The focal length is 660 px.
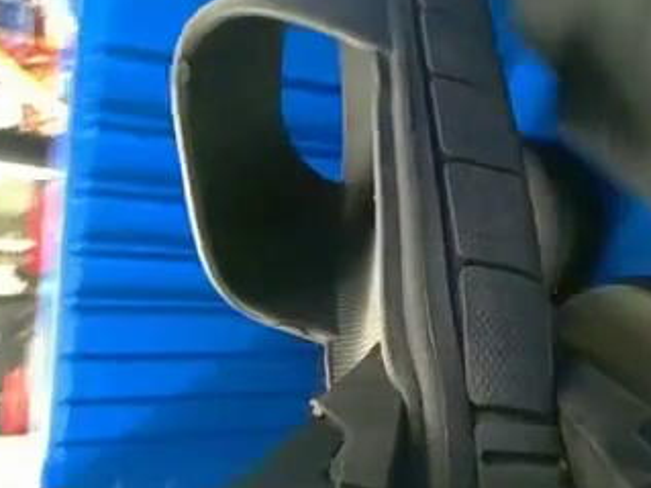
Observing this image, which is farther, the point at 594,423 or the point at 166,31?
the point at 166,31

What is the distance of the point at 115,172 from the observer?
0.296 meters

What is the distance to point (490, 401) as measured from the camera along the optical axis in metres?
0.075

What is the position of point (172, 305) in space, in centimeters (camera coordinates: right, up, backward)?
(-7.6, -3.1, -34.4)

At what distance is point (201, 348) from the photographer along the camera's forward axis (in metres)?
0.364

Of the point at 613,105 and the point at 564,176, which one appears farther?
the point at 564,176

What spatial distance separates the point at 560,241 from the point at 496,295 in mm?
187

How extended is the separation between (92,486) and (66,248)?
158mm

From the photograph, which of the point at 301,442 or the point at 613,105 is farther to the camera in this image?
the point at 613,105

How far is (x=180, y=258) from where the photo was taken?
33.1 centimetres

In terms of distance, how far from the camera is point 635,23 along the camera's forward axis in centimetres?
16.6

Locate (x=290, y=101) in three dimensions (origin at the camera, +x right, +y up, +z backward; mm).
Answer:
(-15, 63, -297)

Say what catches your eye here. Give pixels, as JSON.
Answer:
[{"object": "black slide", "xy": [425, 135]}]

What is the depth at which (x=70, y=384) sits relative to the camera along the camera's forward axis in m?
0.351

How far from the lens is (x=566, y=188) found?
26.8 centimetres

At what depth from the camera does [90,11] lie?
0.839 ft

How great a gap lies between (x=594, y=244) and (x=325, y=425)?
21.8 centimetres

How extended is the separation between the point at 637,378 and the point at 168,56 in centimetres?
21.3
